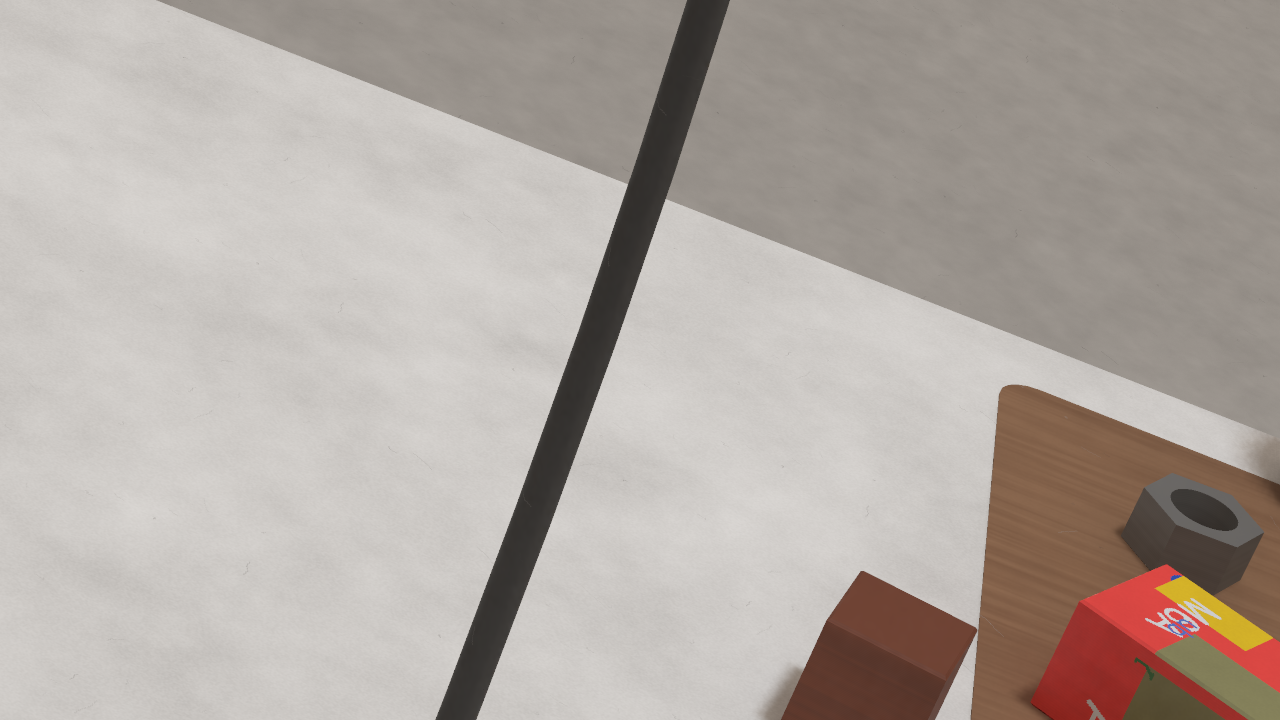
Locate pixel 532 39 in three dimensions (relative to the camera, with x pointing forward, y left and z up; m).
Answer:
(4.034, 0.088, 0.263)

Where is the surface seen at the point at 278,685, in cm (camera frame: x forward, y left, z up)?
(116.3, 8.5, -7.7)

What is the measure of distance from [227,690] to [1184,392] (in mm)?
2801

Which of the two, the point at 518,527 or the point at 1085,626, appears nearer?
the point at 518,527

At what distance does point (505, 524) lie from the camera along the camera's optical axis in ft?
4.18

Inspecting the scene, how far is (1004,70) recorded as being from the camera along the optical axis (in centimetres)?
436.6

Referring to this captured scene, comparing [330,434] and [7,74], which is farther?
[7,74]

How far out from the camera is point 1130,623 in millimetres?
1276

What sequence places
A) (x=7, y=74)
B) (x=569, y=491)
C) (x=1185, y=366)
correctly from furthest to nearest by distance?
(x=1185, y=366), (x=7, y=74), (x=569, y=491)

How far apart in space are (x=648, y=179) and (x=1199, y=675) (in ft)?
1.47

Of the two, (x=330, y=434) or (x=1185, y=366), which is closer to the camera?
(x=330, y=434)

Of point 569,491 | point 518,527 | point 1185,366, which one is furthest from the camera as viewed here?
point 1185,366

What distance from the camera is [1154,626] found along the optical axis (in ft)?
4.20

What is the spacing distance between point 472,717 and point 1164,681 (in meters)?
0.40

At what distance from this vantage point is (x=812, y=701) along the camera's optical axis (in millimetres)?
1230

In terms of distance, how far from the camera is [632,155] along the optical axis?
390.6 cm

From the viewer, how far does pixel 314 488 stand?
4.109 ft

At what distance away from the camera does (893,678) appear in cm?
122.1

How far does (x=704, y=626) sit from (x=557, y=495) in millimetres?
382

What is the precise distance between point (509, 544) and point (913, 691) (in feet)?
1.13

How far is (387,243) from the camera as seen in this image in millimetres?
1390

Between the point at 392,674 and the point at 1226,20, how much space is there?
358.4 centimetres

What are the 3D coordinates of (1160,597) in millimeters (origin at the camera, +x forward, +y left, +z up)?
(1295, -137, -62)
